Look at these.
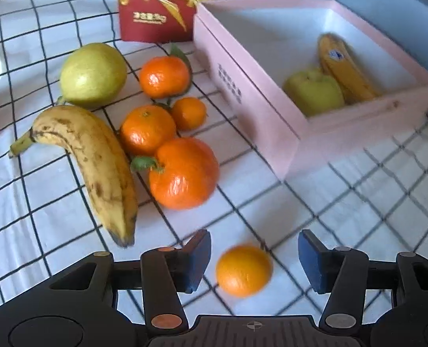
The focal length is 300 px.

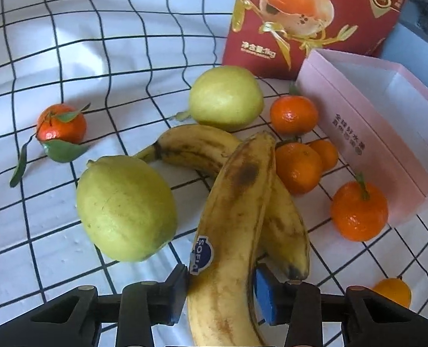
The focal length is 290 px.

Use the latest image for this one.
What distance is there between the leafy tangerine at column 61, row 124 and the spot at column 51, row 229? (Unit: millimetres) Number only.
82

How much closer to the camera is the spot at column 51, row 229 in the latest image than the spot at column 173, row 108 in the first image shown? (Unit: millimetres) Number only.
62

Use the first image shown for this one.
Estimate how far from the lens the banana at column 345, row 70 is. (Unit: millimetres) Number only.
278

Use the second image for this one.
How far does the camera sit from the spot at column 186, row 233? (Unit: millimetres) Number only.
196

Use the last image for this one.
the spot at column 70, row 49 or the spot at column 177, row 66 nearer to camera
spot at column 70, row 49

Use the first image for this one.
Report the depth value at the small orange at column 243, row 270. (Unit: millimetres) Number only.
159

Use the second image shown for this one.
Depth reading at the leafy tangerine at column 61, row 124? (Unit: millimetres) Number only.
203

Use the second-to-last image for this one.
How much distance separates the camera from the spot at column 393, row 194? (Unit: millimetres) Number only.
227

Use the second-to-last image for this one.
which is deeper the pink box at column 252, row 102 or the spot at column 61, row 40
spot at column 61, row 40

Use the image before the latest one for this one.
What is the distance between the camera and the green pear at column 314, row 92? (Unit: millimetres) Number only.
200

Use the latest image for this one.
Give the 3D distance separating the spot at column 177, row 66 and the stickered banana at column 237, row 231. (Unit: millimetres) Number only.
224

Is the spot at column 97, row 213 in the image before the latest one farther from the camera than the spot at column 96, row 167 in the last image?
yes

